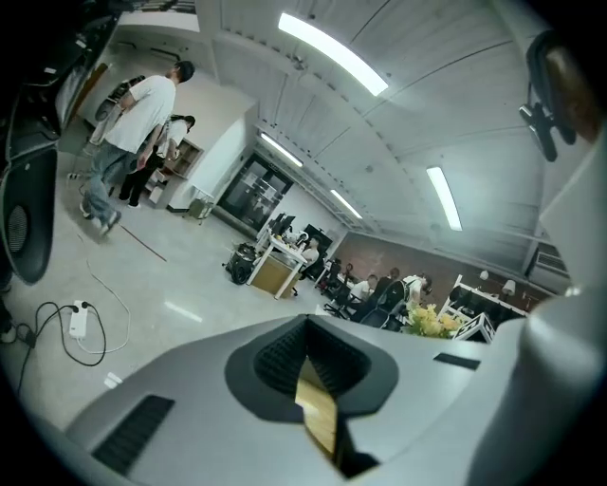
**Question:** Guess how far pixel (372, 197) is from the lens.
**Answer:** 3.26 m

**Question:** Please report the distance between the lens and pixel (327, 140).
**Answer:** 2.43 m

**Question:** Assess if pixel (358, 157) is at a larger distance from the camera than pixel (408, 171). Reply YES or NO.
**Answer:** YES

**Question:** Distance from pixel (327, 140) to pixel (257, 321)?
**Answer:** 3.16 m

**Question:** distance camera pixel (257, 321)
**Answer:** 1.35 m

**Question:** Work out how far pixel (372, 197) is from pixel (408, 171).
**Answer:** 1.41 m

